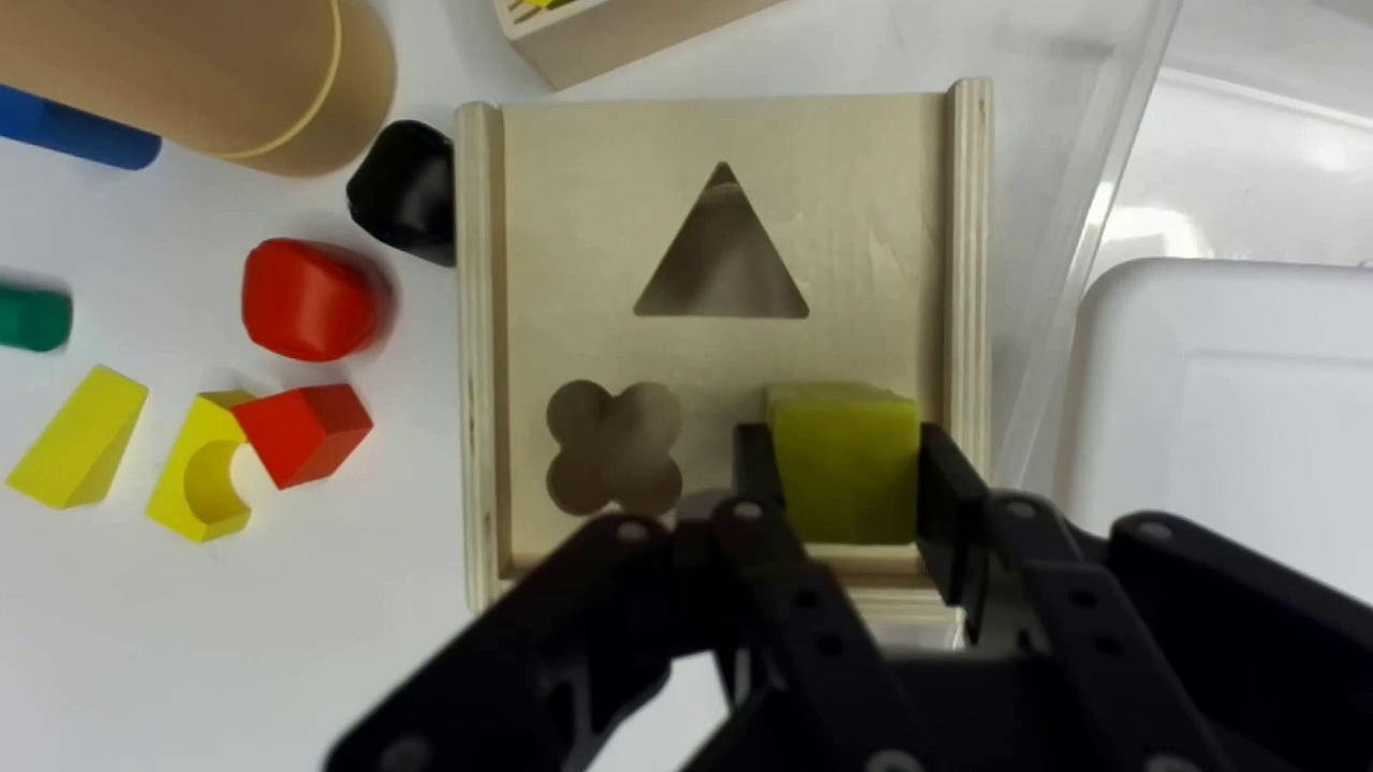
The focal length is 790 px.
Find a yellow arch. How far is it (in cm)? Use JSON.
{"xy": [187, 461], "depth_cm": 34.5}
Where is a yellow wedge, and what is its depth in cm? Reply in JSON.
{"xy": [77, 440], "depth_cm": 36.7}
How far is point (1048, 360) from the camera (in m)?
0.336
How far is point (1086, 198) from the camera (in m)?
0.330
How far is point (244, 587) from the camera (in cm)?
38.1
